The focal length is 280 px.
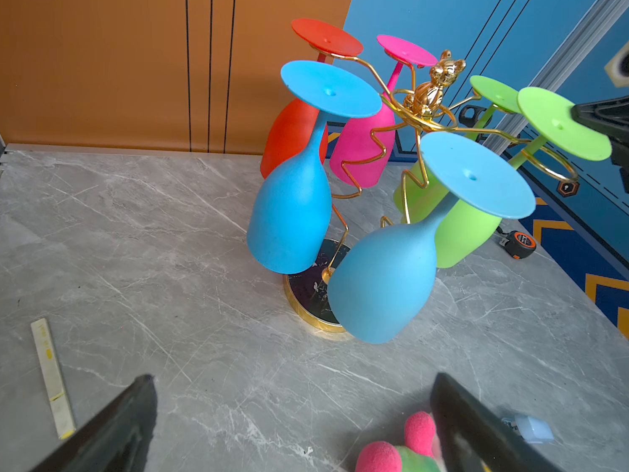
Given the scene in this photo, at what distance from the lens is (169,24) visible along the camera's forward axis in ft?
1.43

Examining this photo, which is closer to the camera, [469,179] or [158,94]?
[469,179]

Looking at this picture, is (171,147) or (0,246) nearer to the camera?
(0,246)

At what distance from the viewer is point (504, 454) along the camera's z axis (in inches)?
2.73

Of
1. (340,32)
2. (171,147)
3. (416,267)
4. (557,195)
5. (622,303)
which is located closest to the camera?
(416,267)

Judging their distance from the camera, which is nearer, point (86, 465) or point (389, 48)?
point (86, 465)

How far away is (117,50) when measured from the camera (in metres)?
0.44

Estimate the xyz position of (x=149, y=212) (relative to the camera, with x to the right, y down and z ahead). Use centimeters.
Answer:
(-27.8, -3.7, 45.7)

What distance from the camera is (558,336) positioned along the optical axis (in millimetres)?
567

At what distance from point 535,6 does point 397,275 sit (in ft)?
2.44

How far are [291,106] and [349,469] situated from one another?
1.312ft

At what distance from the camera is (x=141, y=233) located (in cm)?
42.9

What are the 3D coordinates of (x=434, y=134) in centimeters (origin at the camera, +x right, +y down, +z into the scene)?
(8.1, -6.5, 19.8)

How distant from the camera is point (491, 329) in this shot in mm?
529

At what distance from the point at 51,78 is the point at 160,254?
33.7 centimetres

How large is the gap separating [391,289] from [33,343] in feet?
1.31

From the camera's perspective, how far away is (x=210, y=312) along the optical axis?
39.0 centimetres

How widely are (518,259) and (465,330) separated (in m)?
0.28

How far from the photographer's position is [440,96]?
0.25 meters

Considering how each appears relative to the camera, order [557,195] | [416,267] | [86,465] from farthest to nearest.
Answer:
[557,195]
[416,267]
[86,465]

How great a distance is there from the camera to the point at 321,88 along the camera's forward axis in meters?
0.20

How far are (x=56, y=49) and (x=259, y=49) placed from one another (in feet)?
1.05

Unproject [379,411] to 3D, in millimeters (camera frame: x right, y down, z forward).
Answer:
(83, 215, 383)
